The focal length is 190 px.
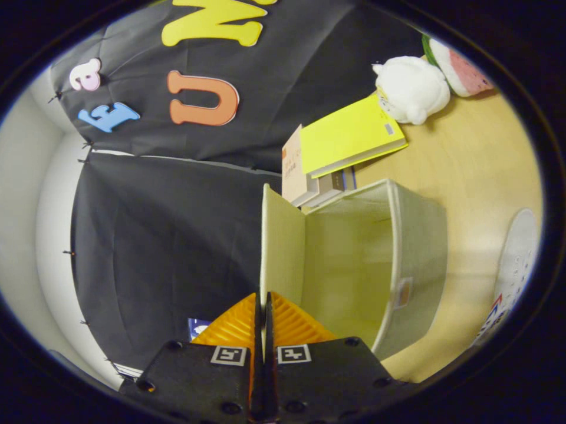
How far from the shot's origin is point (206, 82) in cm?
38.1

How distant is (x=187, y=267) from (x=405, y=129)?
110.7 cm

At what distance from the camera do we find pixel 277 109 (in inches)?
20.53

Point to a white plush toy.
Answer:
(412, 88)

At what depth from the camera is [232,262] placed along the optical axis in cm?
94.1

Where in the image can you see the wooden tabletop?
[471, 158]

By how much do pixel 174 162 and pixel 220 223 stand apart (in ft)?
1.493

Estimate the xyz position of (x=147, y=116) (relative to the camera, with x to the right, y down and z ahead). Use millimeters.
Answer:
(-503, -431, 494)

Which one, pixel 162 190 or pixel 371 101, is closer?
pixel 371 101

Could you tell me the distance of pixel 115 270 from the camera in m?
0.709

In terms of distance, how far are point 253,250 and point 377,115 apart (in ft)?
2.868

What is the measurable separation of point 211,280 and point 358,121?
1.024 m

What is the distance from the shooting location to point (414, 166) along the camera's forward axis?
12.22 inches

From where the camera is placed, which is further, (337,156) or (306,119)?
(306,119)

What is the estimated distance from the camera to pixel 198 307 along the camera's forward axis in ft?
2.839

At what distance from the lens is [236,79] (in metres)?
0.380

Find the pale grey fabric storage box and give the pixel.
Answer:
[414, 247]

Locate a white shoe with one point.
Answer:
(516, 265)

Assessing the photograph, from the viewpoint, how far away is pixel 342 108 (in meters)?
0.477

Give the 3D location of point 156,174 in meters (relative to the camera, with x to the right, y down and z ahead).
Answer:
(-0.659, -0.238, 0.821)

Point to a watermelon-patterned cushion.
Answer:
(462,68)

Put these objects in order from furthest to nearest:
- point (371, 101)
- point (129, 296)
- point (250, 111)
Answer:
point (129, 296) > point (250, 111) > point (371, 101)
